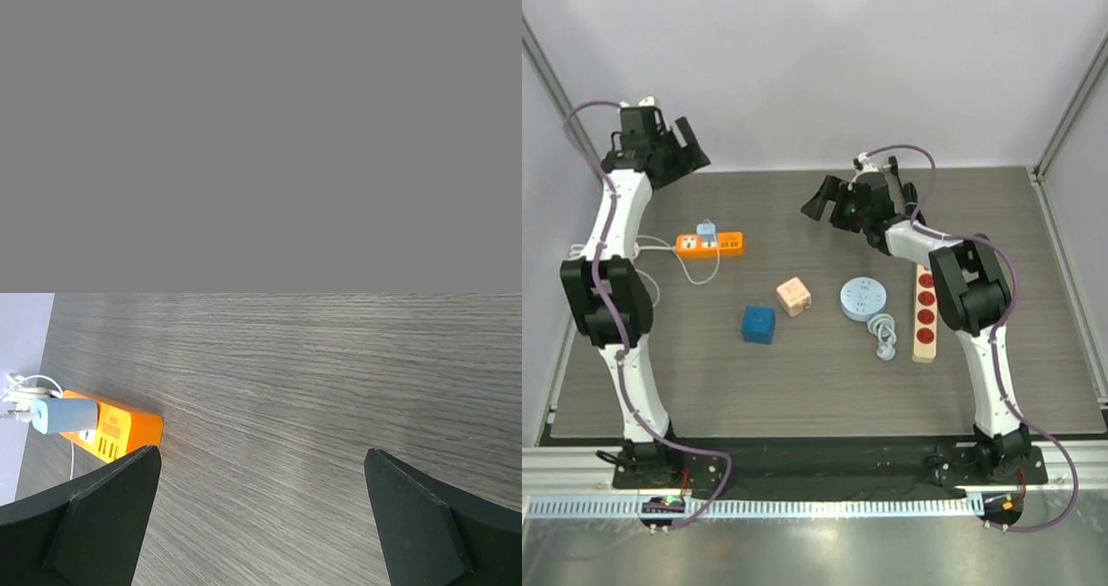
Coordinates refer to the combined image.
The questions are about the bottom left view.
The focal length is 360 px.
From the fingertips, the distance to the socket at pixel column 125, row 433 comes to 18.2 cm.
